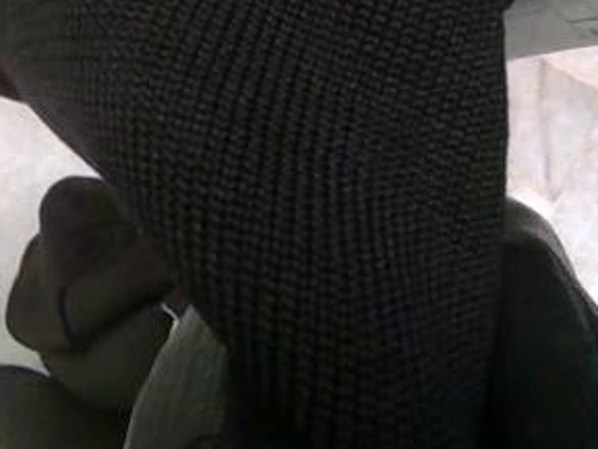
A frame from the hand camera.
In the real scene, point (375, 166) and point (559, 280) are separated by 2 cm, point to point.
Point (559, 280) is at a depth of 7 cm.
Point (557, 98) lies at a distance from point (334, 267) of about 88 cm.
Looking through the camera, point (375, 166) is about 6 cm away.
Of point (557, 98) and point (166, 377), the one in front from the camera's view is point (166, 377).
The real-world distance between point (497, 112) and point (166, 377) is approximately 3 cm.
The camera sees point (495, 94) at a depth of 7 cm.
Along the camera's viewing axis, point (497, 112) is 7 cm out.
